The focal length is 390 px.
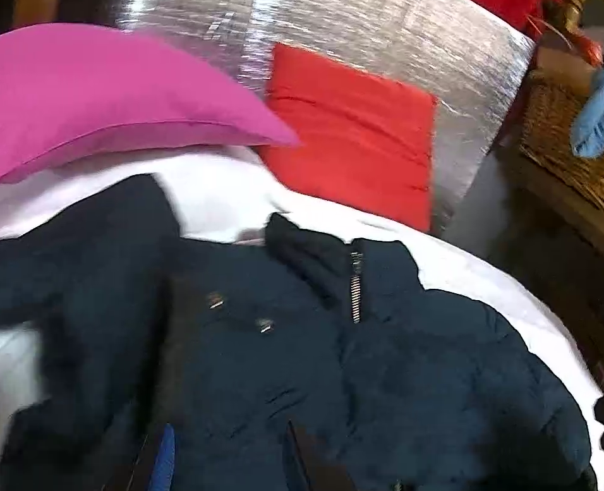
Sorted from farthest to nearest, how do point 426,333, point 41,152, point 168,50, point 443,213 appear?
point 443,213
point 168,50
point 426,333
point 41,152

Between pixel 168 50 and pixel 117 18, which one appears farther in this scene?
pixel 117 18

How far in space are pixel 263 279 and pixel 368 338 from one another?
106 mm

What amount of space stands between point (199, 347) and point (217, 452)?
0.061 meters

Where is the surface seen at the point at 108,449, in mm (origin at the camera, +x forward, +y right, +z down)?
(159, -96, 102)

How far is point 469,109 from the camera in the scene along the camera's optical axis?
0.935 m

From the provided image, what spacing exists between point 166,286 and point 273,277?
0.131 metres

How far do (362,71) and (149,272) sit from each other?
822 millimetres

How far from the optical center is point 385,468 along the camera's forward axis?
0.733 ft

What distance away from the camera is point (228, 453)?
0.631 feet

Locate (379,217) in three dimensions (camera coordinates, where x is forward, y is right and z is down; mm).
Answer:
(694, 140, -54)

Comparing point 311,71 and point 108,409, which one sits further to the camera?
point 311,71

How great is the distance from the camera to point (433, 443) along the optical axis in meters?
0.252

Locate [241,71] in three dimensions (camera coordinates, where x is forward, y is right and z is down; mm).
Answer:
(851, -121, -419)

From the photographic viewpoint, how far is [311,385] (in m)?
0.265

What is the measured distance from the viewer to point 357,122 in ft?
2.661

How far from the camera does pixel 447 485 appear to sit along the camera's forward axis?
0.724 ft

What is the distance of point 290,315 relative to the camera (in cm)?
31.5

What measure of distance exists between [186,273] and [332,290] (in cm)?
14.4

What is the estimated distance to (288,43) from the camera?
832 mm

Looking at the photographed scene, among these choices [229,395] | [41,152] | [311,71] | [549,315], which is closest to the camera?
[229,395]

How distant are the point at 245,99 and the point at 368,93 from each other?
45.1 cm

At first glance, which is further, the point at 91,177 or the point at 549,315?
the point at 549,315
